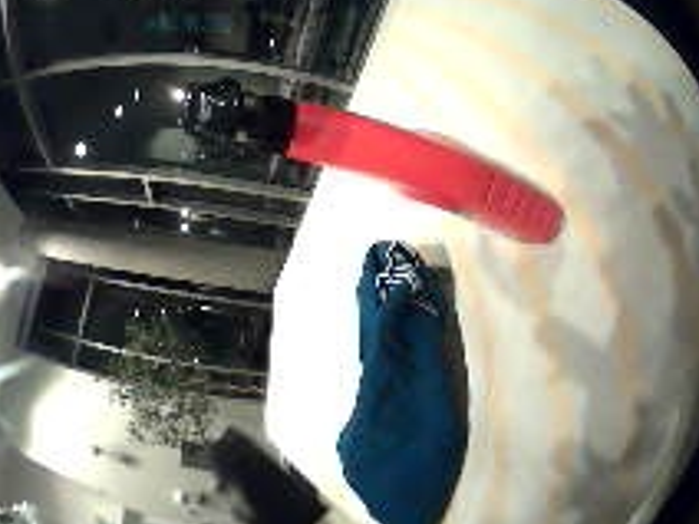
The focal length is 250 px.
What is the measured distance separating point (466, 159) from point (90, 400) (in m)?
4.097

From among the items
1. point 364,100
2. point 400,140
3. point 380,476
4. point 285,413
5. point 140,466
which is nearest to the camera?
point 400,140

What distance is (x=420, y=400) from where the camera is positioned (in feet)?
0.743

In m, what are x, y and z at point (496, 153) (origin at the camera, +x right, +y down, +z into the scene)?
(0.168, -0.115, 0.252)

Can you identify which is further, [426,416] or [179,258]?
[179,258]

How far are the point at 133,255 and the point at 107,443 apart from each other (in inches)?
98.35

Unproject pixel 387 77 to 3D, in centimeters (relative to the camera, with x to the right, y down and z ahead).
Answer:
(11.1, -42.0, 50.5)

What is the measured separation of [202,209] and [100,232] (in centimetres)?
146.2

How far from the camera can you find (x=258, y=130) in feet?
0.357

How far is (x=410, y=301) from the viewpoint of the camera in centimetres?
26.1

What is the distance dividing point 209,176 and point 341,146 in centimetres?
270.7

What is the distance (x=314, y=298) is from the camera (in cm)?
80.7

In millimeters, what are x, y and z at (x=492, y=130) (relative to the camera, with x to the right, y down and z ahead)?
(172, -145, 255)

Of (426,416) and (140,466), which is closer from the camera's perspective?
(426,416)

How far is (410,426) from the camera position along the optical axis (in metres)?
0.223

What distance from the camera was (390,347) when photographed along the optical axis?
0.778 ft

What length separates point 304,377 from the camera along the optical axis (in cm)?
73.7

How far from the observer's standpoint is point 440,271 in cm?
32.4

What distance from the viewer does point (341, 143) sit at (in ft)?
0.391

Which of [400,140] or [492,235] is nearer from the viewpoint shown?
[400,140]

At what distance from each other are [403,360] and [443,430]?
82 mm

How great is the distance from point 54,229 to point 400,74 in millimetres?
4114

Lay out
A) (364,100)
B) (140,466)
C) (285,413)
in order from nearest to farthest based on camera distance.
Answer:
(364,100), (285,413), (140,466)
